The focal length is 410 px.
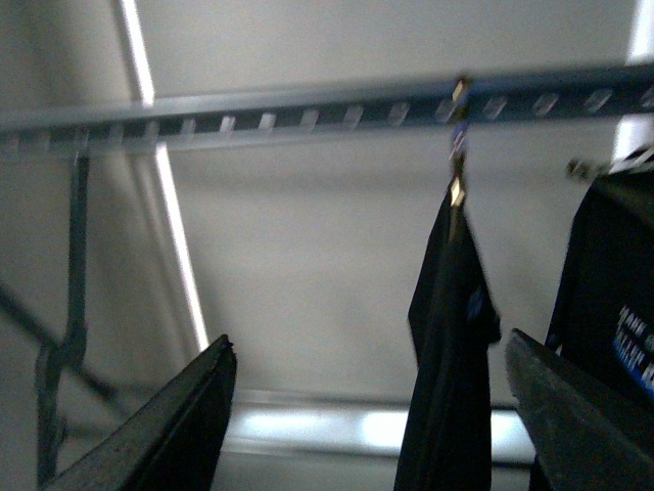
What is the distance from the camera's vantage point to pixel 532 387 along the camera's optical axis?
85 millimetres

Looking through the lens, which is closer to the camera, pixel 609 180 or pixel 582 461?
pixel 582 461

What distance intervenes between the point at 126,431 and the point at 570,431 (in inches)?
3.14

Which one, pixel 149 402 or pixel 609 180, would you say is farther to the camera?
pixel 609 180

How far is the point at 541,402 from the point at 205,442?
0.070 m

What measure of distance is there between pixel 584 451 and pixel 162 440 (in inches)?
2.88

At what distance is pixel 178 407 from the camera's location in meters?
0.074

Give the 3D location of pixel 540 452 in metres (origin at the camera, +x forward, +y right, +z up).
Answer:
(0.083, 0.044, -0.042)

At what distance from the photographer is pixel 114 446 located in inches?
2.56

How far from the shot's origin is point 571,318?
63.2cm

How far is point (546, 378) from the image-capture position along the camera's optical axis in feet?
0.273

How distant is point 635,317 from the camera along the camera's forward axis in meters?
0.523

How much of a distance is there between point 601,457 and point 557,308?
654 mm

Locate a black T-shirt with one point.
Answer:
(450, 339)

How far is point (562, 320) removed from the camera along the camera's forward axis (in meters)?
0.640

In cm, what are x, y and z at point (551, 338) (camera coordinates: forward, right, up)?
(65.5, 36.3, -14.2)

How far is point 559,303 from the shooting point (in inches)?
24.95
